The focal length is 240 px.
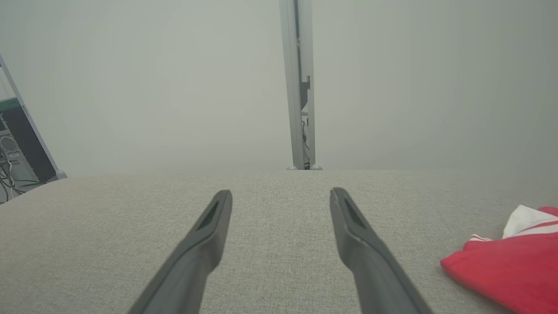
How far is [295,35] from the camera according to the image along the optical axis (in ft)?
2.075

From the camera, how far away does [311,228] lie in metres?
0.278

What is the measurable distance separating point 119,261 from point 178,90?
582 millimetres

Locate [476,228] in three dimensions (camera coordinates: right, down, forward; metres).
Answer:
(0.217, 0.079, 0.258)

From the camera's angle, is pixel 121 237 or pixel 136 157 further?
pixel 136 157

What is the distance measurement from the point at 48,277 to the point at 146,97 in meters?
0.625

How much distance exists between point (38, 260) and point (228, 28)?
61.0 cm

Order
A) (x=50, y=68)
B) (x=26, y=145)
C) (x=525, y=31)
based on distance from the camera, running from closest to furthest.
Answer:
1. (x=525, y=31)
2. (x=50, y=68)
3. (x=26, y=145)

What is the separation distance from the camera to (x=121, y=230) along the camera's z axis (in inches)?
12.25

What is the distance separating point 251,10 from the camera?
0.622 m

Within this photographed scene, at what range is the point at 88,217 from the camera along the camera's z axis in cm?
35.1

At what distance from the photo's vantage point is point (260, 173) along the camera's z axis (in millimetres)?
450

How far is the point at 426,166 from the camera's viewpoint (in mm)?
687

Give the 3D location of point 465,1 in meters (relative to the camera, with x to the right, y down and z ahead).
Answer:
(0.404, -0.337, 0.533)

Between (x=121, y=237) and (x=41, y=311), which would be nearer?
(x=41, y=311)

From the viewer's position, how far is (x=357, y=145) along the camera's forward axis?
706 millimetres

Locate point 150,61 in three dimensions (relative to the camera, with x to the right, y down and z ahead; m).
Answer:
(-0.374, -0.275, 0.717)

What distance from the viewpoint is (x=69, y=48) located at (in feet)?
2.426

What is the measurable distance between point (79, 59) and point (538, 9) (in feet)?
3.932

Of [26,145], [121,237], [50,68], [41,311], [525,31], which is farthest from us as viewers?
[26,145]

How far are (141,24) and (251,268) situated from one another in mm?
738

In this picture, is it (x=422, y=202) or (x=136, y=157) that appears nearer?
(x=422, y=202)

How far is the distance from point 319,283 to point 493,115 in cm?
67.3
